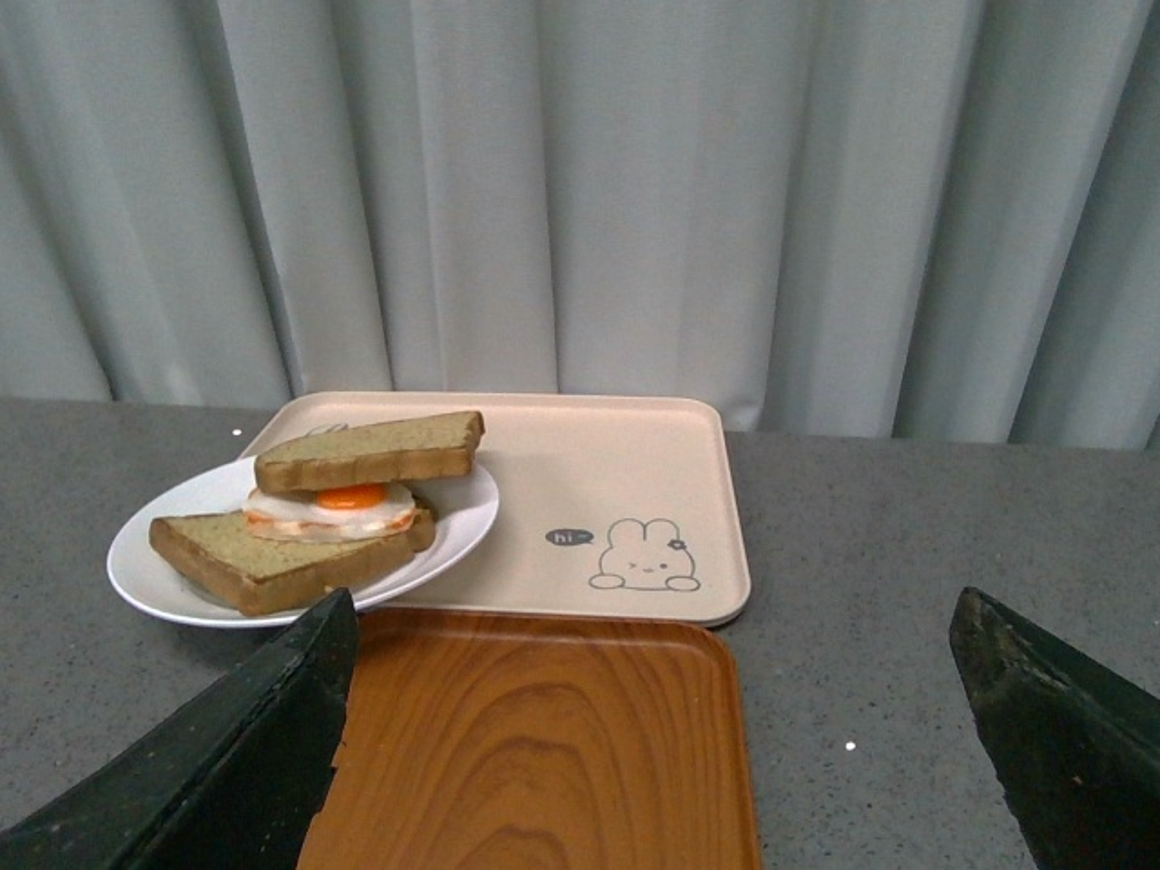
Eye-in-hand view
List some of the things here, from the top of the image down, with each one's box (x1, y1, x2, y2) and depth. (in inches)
1. gray curtain: [0, 0, 1160, 448], 20.9 in
2. beige bunny tray: [243, 392, 750, 625], 20.3 in
3. egg sandwich: [149, 410, 484, 616], 17.1 in
4. white plate: [107, 457, 498, 629], 19.0 in
5. brown wooden tray: [299, 609, 759, 870], 13.9 in

